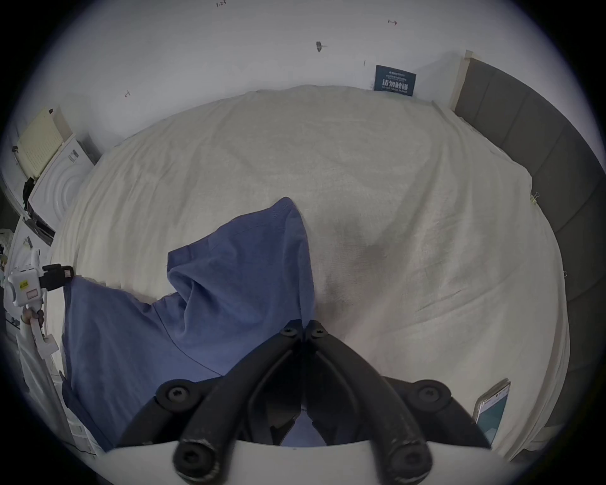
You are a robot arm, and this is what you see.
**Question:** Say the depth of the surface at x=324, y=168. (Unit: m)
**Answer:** 0.242

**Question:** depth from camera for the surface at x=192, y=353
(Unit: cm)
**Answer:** 13.5

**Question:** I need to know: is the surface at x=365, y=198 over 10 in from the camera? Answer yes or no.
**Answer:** No

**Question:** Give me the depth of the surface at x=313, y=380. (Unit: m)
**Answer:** 0.076

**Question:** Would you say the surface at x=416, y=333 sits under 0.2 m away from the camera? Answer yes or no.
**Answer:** Yes

